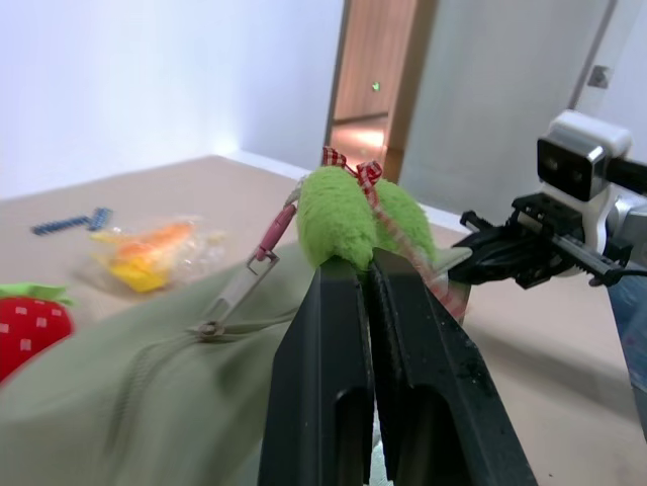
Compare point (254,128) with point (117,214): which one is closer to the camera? point (117,214)
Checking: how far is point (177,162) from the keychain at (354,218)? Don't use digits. thirty-two inches
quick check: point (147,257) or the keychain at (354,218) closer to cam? the keychain at (354,218)
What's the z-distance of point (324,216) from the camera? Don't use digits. four inches
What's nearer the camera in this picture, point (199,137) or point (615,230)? point (615,230)
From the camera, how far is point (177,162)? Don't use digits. thirty-three inches
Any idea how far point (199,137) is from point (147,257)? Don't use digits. twenty-one inches
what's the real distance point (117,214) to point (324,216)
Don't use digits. twenty-two inches
